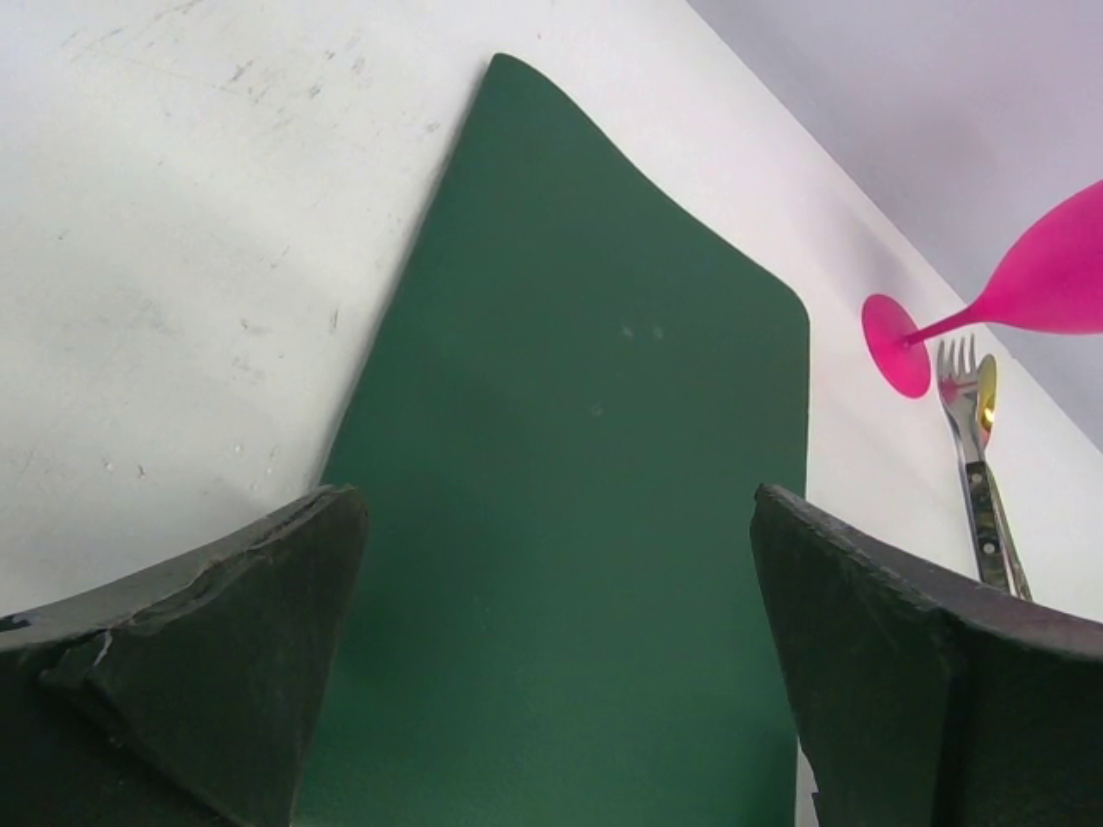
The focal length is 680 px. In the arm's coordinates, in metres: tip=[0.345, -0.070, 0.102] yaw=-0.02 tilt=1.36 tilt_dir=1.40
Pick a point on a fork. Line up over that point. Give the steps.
Fork: at (991, 517)
Spot straight below the gripper: (403, 565)
Offset right in the image ≈ 0.378 m
Offset up in the image ≈ 0.078 m
Image right, in the arm's axes = (cos(yaw), sin(yaw)) = (cos(-0.02), sin(-0.02)) = (1.000, -0.020)
Image up, in the arm's axes = (-sin(yaw), cos(yaw)) = (0.020, 1.000)
Move = offset right × image right + offset up × image up = 0.378 × (1.000, -0.020) + 0.078 × (0.020, 1.000) = (0.380, 0.070) m
Goal = tip + move = (0.345, -0.070) + (0.380, 0.070) = (0.725, 0.000) m
Distance to move = √(0.380² + 0.070²) = 0.386 m
Lined up to begin with (within 0.02 m)? 0.386 ≥ 0.02, so no
